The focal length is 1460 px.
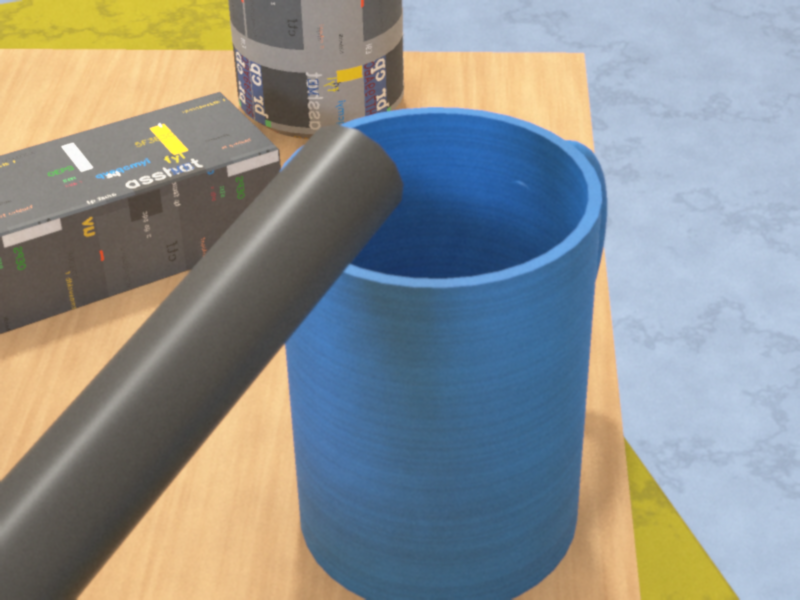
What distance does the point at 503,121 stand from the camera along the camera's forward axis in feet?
1.186

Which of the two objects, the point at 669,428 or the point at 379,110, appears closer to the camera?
the point at 379,110

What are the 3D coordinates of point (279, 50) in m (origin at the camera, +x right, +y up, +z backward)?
(-0.044, 0.091, -0.530)

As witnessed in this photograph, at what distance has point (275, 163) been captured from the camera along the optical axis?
19.10 inches

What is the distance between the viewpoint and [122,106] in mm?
580

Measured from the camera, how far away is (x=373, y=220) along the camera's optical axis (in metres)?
0.277

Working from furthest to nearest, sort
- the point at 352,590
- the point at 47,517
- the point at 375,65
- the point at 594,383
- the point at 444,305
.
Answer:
the point at 375,65 → the point at 594,383 → the point at 352,590 → the point at 444,305 → the point at 47,517

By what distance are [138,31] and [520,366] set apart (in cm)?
36.3

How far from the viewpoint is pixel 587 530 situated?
39.2 cm

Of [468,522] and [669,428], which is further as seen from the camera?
[669,428]

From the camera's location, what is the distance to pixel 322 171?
272 mm

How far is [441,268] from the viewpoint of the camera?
39.4cm

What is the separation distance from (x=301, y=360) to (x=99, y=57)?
0.313 metres

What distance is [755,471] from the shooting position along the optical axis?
147.7 cm

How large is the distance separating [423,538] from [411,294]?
0.243ft

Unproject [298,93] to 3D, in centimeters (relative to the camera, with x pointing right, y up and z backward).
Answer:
(-3.8, 7.6, -53.9)

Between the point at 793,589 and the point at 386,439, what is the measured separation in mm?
1107
